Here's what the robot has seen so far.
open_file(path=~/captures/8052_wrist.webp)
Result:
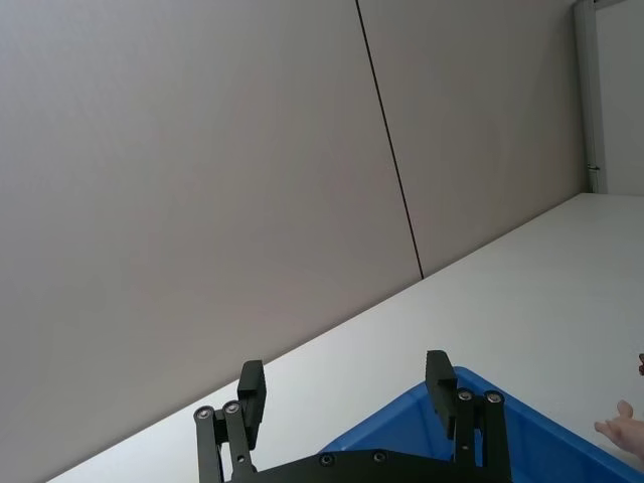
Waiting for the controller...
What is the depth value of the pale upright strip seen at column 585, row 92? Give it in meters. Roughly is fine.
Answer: 0.72 m
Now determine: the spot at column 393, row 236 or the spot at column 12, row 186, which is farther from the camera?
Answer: the spot at column 393, row 236
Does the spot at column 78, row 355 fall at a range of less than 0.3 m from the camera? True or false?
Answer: false
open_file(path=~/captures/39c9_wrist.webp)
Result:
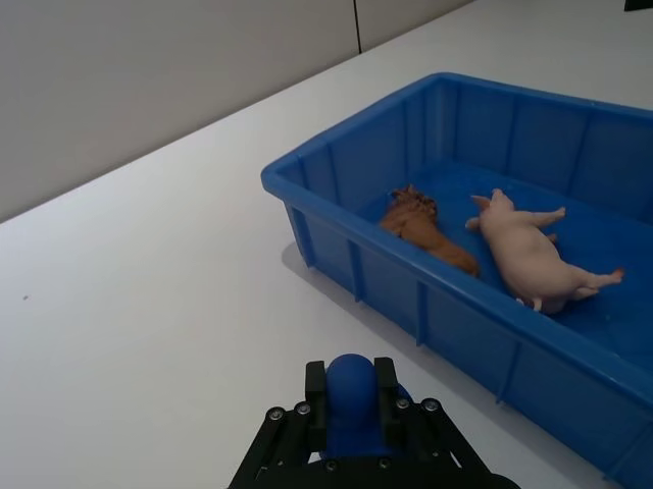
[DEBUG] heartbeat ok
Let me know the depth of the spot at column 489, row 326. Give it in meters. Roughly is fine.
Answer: 0.16 m
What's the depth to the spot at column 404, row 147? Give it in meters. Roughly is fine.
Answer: 0.31 m
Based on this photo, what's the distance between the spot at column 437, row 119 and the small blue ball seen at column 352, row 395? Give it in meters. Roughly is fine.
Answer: 0.24 m
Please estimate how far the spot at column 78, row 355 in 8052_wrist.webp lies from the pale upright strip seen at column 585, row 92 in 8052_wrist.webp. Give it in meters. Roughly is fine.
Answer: 0.90 m
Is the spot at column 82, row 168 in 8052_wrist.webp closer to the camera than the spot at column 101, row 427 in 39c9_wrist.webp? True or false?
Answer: false
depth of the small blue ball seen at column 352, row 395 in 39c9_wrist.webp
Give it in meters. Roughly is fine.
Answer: 0.16 m
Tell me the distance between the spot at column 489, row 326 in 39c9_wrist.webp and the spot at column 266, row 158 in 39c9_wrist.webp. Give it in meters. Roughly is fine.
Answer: 0.29 m
